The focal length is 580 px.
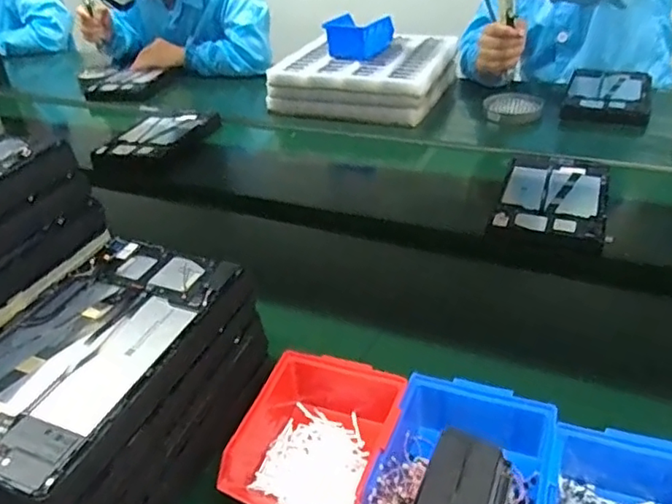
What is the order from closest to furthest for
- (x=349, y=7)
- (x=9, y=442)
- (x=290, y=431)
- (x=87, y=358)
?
(x=9, y=442) < (x=87, y=358) < (x=290, y=431) < (x=349, y=7)

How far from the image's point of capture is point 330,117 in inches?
46.92

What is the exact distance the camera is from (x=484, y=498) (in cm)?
19.6

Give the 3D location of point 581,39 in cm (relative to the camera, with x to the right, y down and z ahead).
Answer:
(53.6, -46.5, 125.4)

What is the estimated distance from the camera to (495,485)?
0.654ft

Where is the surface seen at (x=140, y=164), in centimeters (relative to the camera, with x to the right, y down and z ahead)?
(-36.1, -16.2, 107.0)

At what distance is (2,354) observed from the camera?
1.491ft

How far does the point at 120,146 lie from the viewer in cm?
108.6

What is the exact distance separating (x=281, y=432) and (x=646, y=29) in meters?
1.153

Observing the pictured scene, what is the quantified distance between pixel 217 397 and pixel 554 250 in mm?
511

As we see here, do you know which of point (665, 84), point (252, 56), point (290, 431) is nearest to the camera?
point (290, 431)

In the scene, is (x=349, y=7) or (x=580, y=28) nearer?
(x=580, y=28)

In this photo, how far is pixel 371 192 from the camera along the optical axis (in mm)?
1372

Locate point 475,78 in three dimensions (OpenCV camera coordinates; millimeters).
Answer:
(317, -395, 1308)

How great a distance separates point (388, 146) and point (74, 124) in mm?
1316

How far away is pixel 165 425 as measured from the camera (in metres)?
0.443

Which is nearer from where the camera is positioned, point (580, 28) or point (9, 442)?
point (9, 442)

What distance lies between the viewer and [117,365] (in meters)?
0.435

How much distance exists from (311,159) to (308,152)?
0.92 inches

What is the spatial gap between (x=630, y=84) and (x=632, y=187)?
32.8 centimetres

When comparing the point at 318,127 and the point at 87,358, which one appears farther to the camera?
the point at 318,127

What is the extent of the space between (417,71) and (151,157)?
0.535 m

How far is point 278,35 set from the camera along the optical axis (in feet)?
7.576
